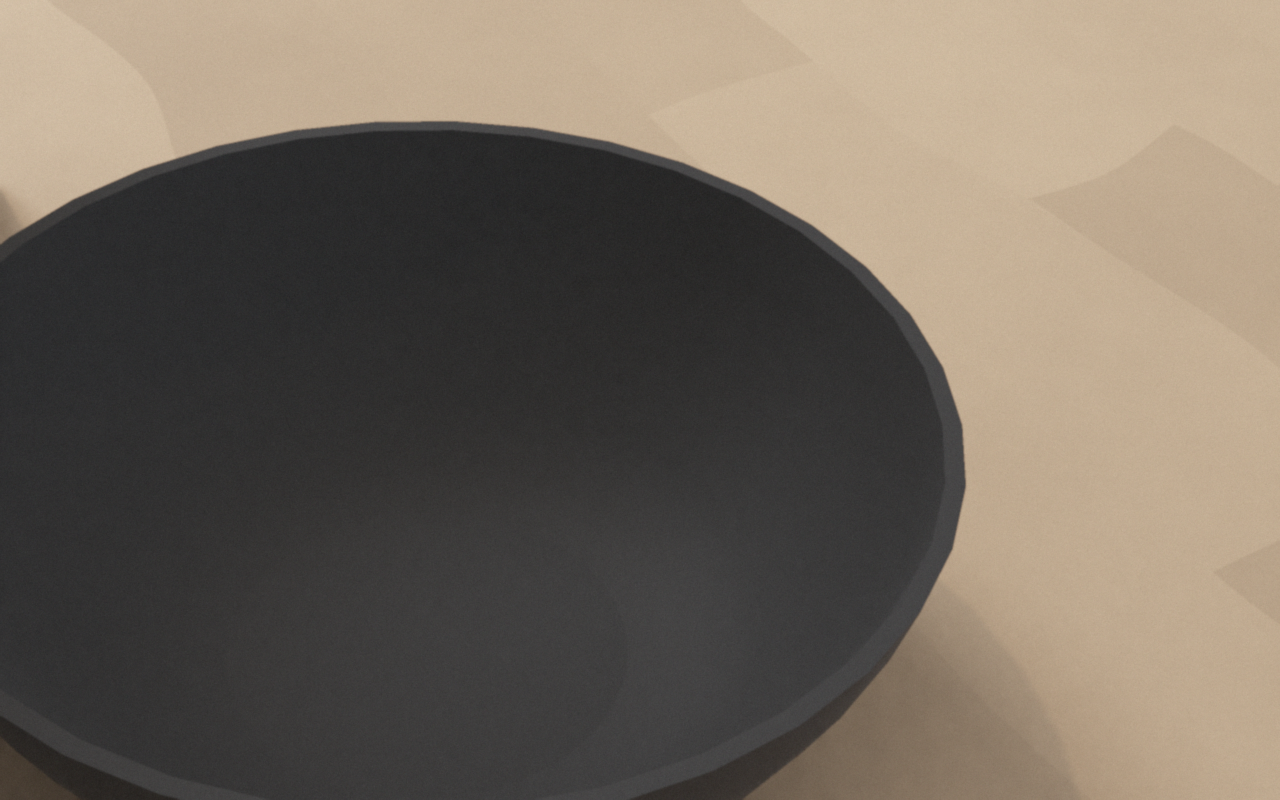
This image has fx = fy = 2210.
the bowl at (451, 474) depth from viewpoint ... 39 cm.
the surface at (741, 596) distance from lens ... 36 cm.
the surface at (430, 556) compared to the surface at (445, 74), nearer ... The surface at (430, 556).
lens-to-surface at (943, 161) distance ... 48 cm.
